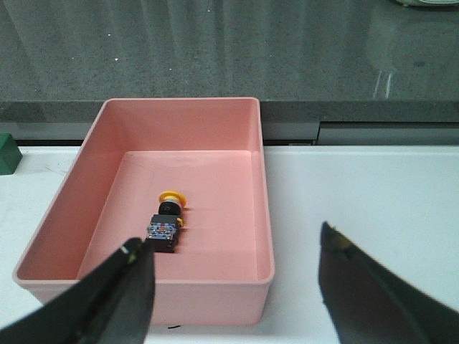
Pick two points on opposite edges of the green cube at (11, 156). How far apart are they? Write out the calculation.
Actual span: about 6.3 cm
Endpoints: (11, 135), (11, 173)
Span in the image = 173 - 135 = 38 px
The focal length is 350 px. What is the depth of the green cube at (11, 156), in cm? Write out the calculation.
Distance from the camera = focal length * actual span / span in the image = 350 * 6.3 / 38 = 58.0 cm
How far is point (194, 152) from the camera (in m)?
0.60
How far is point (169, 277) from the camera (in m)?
0.43
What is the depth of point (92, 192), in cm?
47.8
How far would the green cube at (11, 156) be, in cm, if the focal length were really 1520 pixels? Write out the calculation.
Distance from the camera = focal length * actual span / span in the image = 1520 * 6.3 / 38 = 252.0 cm
